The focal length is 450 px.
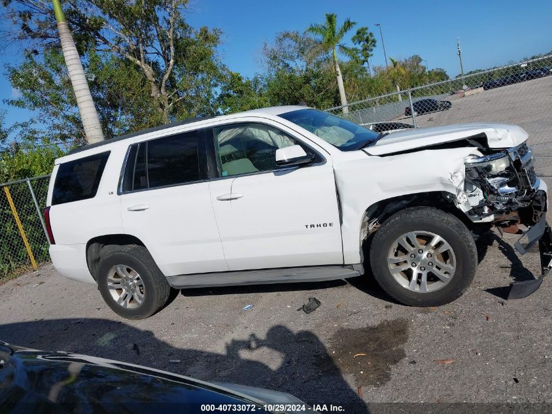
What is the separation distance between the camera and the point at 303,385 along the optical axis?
11.1ft

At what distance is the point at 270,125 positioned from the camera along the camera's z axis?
4.52 meters

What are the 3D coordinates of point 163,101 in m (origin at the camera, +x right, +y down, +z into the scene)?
(-5.23, -4.89, 21.06)

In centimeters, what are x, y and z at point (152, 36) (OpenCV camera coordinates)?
(-582, -802, 2132)

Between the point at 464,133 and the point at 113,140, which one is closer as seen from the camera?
the point at 464,133

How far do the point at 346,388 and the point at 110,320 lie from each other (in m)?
3.48

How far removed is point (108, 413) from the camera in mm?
1742

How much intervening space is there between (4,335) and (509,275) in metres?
6.17

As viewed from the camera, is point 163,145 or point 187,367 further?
point 163,145

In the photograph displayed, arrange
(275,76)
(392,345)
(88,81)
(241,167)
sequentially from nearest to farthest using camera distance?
1. (392,345)
2. (241,167)
3. (88,81)
4. (275,76)

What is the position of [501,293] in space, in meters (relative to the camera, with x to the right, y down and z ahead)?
(2.06, 0.80, 4.16)

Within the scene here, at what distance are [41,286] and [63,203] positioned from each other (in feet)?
11.3

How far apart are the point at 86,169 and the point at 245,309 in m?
2.51

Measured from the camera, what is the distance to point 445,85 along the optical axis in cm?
1114

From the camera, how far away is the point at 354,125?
536 cm

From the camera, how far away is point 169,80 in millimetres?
22621

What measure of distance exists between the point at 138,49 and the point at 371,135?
19.2 metres

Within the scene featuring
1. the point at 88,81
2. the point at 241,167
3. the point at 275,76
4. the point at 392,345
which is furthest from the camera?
the point at 275,76

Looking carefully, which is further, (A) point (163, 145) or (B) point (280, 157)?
(A) point (163, 145)

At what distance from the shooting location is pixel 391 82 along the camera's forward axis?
55073 millimetres

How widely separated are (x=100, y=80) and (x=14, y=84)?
10.9 ft

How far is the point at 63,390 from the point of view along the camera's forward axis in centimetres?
187

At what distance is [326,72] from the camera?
94.7 feet
